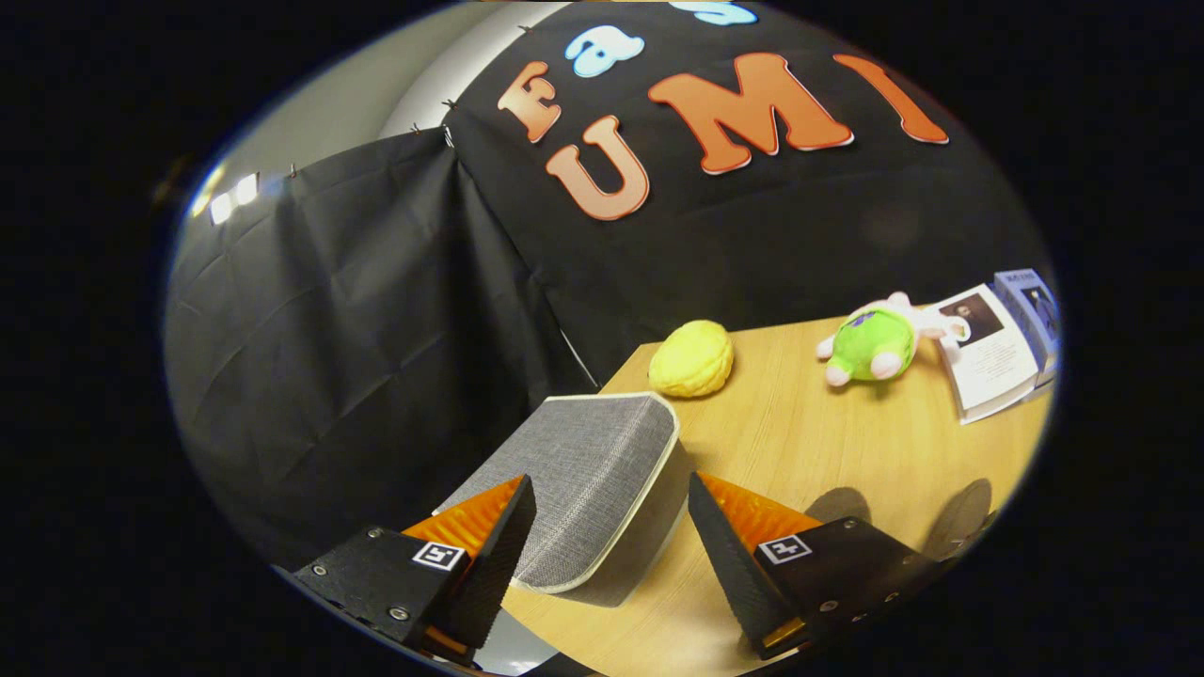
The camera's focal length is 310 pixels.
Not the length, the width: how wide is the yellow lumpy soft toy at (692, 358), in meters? I'd say 0.155 m.
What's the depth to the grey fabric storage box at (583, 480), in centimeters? 26.3 cm.
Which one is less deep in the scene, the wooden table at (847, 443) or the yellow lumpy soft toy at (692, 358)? Pretty sure it's the wooden table.
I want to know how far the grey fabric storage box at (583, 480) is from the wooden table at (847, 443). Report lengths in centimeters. Just about 33.5 cm.
